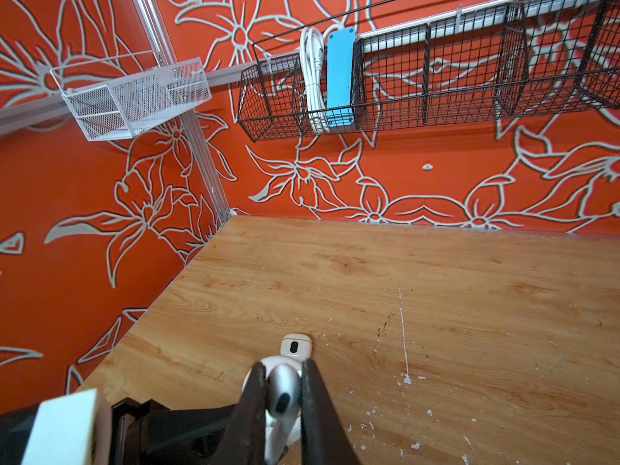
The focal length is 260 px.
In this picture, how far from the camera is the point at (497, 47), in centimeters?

46.6 cm

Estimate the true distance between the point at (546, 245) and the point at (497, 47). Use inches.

14.4 in

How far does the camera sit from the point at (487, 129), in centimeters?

54.7 cm

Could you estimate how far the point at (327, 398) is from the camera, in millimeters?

75 mm

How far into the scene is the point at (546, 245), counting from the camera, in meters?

0.572 m

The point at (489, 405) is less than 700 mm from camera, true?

Yep

